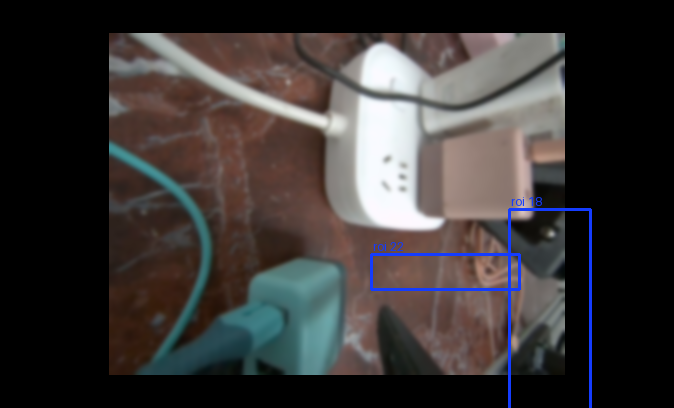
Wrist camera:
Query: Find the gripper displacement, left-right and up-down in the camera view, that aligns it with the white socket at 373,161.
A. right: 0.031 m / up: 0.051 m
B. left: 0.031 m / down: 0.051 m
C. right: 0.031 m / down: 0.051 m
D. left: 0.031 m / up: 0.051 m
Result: A. right: 0.031 m / up: 0.051 m
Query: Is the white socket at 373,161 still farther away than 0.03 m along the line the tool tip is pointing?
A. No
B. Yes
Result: B. Yes
